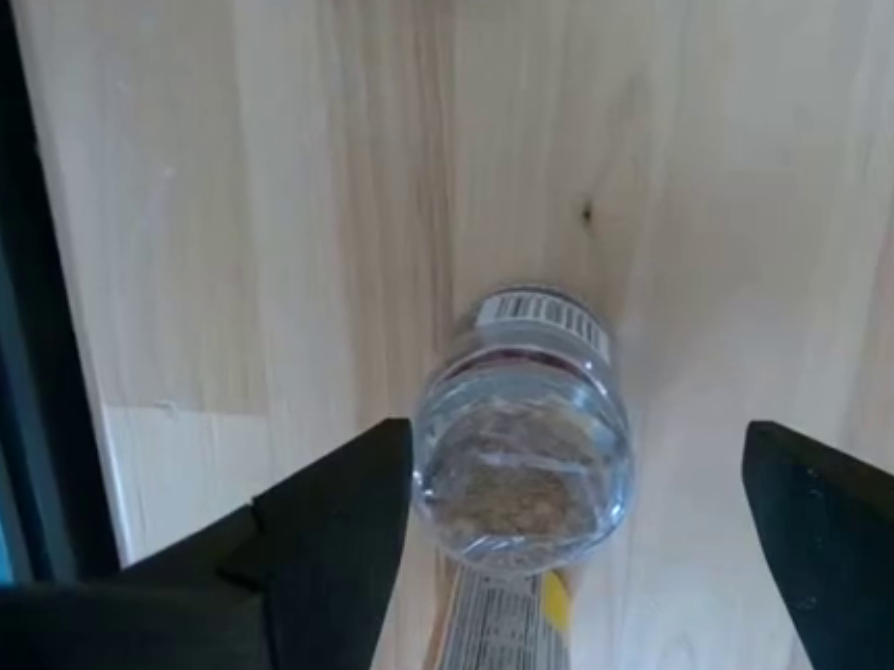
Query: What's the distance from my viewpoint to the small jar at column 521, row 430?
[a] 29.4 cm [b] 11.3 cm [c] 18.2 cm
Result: [b]
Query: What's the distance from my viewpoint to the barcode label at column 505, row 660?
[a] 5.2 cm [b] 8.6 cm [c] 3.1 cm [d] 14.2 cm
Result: [d]
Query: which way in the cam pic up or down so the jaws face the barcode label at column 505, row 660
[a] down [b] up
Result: [a]
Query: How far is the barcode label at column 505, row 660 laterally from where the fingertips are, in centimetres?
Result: 1.4 cm to the left
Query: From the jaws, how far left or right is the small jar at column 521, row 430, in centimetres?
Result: 1.1 cm to the left
